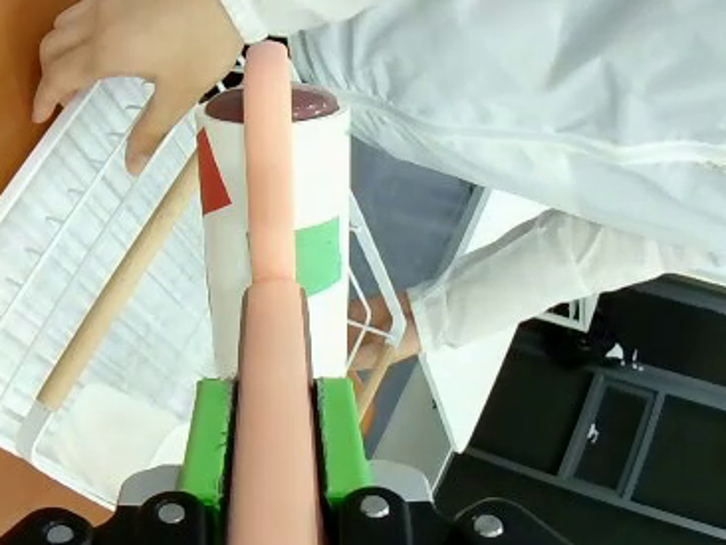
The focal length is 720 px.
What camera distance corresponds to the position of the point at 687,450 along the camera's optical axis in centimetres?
465.5

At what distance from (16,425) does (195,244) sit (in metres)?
0.23

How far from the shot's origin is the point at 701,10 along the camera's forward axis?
0.43 m

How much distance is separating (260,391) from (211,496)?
0.03 meters

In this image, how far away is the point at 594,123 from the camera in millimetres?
502

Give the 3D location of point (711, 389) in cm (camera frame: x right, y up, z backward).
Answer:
(257.1, -87.1, -483.4)

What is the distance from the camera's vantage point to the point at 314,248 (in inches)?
7.12

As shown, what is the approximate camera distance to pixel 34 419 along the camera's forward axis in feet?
1.15

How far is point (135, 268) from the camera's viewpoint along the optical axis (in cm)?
38.4

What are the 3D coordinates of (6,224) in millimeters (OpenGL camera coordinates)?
(-240, 31, -444)

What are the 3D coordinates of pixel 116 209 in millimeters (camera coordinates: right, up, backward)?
(-191, 49, -533)

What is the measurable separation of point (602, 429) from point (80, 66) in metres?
5.16

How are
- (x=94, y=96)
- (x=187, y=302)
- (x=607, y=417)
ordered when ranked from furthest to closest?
(x=607, y=417), (x=187, y=302), (x=94, y=96)

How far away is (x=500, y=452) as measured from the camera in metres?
5.22

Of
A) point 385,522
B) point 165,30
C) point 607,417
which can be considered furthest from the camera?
point 607,417

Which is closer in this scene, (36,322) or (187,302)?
(36,322)

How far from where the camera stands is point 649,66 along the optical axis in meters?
0.46

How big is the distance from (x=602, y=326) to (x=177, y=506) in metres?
5.71

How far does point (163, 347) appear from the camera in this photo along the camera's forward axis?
632 mm

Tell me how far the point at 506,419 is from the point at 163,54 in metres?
5.24

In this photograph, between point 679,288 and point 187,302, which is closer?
point 187,302

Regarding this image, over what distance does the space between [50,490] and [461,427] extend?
112.3cm

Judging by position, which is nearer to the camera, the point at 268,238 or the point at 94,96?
the point at 268,238
